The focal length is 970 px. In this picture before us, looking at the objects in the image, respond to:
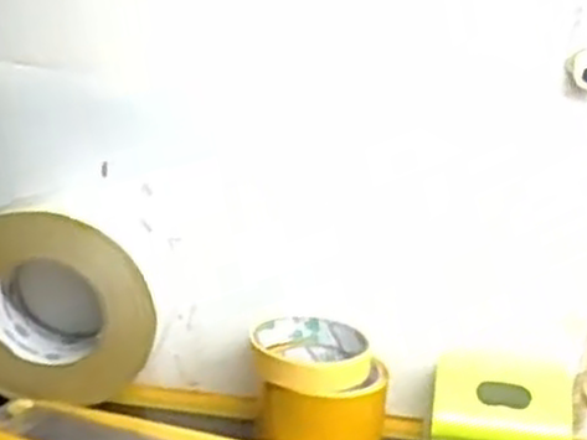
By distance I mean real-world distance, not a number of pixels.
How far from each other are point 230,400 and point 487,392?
191mm

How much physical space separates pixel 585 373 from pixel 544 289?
72mm

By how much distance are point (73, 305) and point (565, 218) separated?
0.371 m

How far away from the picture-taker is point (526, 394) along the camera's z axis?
0.668 metres

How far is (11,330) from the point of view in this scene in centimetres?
71.7

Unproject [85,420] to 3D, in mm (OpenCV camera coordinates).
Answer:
(-141, 139, 687)

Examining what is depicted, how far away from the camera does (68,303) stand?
741 mm

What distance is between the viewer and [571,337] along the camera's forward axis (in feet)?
2.356

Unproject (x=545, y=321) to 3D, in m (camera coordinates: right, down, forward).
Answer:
(0.196, 0.079, 0.737)

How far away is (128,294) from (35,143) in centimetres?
13.5

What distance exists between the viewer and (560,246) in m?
0.727

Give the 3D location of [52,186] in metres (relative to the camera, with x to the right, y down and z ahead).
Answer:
(-0.169, -0.022, 0.731)

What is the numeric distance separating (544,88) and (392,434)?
360 mm

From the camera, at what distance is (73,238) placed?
0.678 metres

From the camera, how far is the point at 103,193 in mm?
722

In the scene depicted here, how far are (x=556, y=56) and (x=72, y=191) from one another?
1.425 ft

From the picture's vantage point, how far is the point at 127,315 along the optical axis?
681 mm

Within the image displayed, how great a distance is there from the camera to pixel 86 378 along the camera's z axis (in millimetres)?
709
